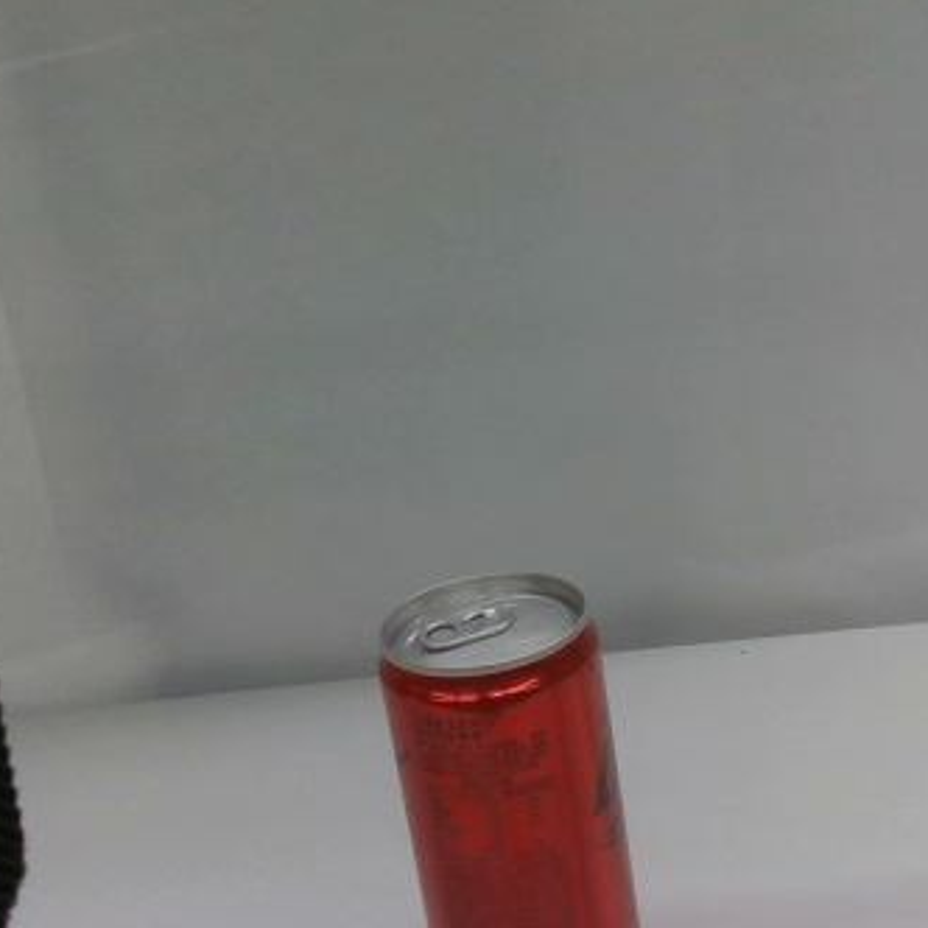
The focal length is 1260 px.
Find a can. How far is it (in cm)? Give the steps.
Pixel: (490, 638)
Endpoints: (400, 774), (610, 743)
Size in the image = √((610 - 400)² + (774 - 743)²) = 212 px
Real size ≈ 5.1 cm
Distance = focal length × real size / size in the image = 1260 × 5.1 / 212 = 30.3 cm
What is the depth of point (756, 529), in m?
0.61
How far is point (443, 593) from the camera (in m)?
0.33
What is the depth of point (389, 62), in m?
0.54
